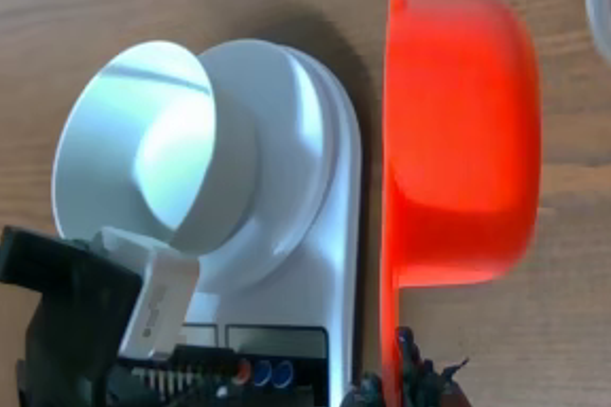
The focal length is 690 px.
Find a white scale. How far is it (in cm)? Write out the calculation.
Pixel: (270, 306)
Opposite edges: (57, 228), (356, 244)
Span in the image = sqrt((356 - 57)^2 + (244 - 228)^2) = 299 px
True span ≈ 15.7 cm
Depth = focal length * true span / span in the image = 690 * 15.7 / 299 = 36.2 cm
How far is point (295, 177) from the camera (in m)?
0.343
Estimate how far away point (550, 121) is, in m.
0.321
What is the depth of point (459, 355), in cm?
31.9
